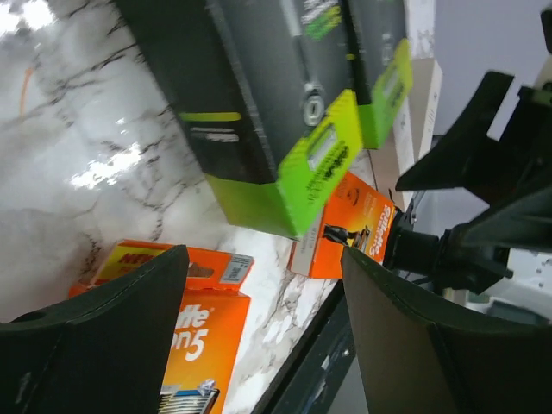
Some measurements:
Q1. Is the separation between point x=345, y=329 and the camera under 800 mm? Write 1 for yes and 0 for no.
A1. 1

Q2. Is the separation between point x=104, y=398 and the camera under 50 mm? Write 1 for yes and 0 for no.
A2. 0

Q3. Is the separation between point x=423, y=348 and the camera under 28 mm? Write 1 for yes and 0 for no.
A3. 0

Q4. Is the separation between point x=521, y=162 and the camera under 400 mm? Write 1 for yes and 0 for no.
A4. 1

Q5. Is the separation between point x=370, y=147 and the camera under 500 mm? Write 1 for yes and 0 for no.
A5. 1

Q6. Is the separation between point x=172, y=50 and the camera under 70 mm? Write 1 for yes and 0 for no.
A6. 0

